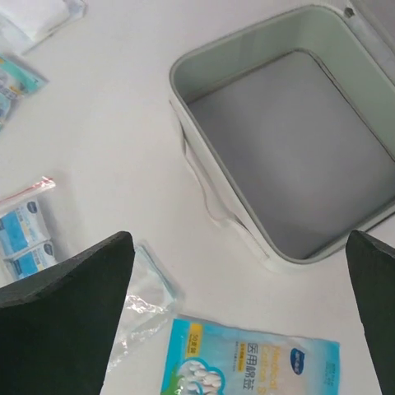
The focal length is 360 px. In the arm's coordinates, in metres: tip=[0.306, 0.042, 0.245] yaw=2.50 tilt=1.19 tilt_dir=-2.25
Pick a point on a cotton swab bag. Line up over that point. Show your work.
Cotton swab bag: pixel (250, 362)
Spot straight below the gripper: (221, 280)
Offset right in the image ≈ 0.030 m
Offset up in the image ≈ -0.080 m
Image right, in the arm's axes = (cos(yaw), sin(yaw)) = (cos(2.50), sin(2.50)) = (-0.801, 0.598)
Image up, in the arm's axes = (-sin(yaw), cos(yaw)) = (-0.598, -0.801)
Move = offset right × image right + offset up × image up = 0.030 × (-0.801, 0.598) + (-0.080) × (-0.598, -0.801) = (0.024, 0.082) m
New position = tip + move = (0.306, 0.042) + (0.024, 0.082) = (0.330, 0.124) m
Distance to move = √(0.024² + 0.082²) = 0.085 m
Already lined up (within 0.02 m)? 0.085 ≥ 0.02, so no
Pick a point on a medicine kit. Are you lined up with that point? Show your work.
Medicine kit: pixel (295, 157)
Spot straight below the gripper: (221, 280)
Offset right in the image ≈ 0.086 m
Offset up in the image ≈ 0.143 m
Image right, in the arm's axes = (cos(yaw), sin(yaw)) = (cos(2.50), sin(2.50)) = (-0.801, 0.598)
Image up, in the arm's axes = (-sin(yaw), cos(yaw)) = (-0.598, -0.801)
Move = offset right × image right + offset up × image up = 0.086 × (-0.801, 0.598) + 0.143 × (-0.598, -0.801) = (-0.154, -0.063) m
New position = tip + move = (0.306, 0.042) + (-0.154, -0.063) = (0.152, -0.021) m
Distance to move = √((-0.154)² + (-0.063)²) = 0.166 m
Lined up (within 0.02 m)? 0.166 ≥ 0.02, so no
